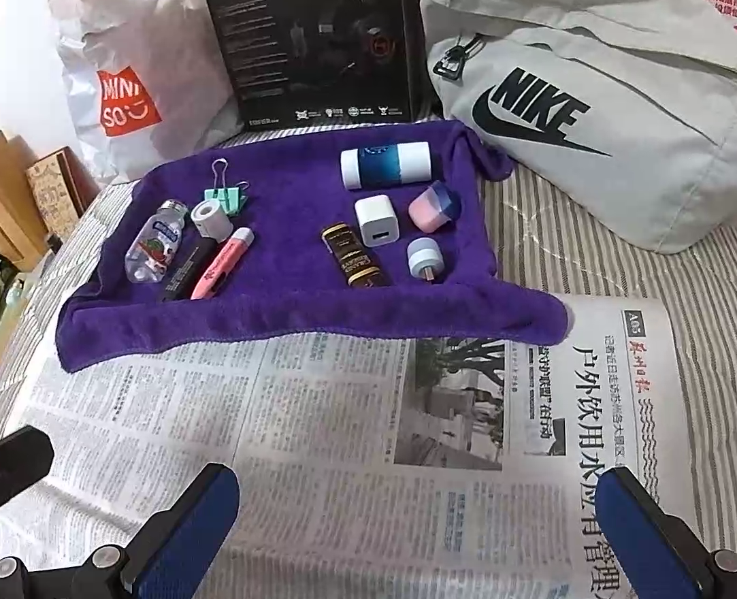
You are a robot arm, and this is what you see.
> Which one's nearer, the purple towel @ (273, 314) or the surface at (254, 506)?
the surface at (254, 506)
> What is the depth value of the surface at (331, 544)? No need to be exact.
19 centimeters
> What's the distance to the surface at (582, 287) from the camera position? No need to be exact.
27 centimeters
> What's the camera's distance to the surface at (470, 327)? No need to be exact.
25 centimeters
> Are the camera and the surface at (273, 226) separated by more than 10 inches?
yes
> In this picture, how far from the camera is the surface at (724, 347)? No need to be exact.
21 centimeters
